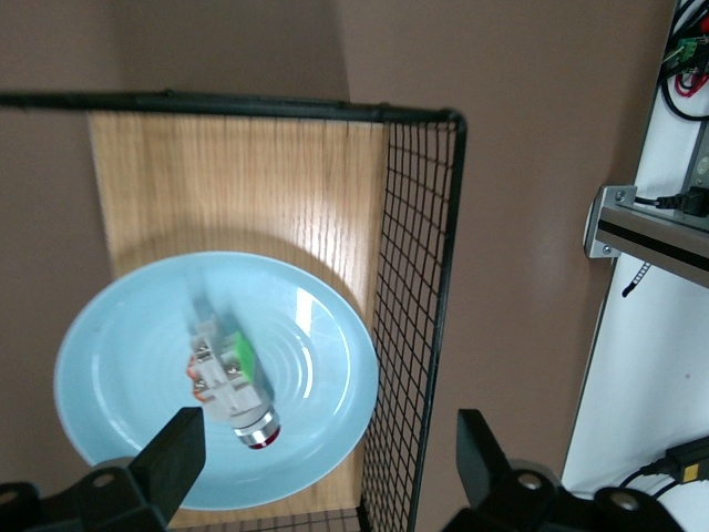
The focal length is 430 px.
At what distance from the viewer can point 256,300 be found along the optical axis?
0.25 meters

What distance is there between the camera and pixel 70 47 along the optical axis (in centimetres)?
32.6

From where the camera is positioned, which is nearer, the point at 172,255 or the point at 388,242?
the point at 172,255

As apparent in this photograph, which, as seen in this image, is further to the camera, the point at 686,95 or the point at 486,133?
the point at 686,95

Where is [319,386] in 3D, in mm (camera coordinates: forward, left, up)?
(283, 25, -76)

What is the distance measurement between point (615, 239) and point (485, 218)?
0.14 meters

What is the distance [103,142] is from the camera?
214 mm

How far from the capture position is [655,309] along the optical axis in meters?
0.53

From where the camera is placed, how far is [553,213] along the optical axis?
0.46 meters

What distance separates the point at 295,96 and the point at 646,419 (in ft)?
2.09

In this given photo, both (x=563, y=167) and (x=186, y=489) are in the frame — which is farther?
(x=563, y=167)

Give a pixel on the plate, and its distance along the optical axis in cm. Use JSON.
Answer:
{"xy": [123, 378], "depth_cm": 25.8}

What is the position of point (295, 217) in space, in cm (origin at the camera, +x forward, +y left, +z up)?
(24.6, 3.6, 3.0)

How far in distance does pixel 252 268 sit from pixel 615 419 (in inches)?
23.12

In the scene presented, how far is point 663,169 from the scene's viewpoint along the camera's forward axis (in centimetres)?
46.9

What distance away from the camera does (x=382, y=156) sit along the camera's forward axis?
0.799ft

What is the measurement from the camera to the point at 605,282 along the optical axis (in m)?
0.50

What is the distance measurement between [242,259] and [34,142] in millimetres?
249

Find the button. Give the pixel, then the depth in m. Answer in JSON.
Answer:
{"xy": [230, 382], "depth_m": 0.245}
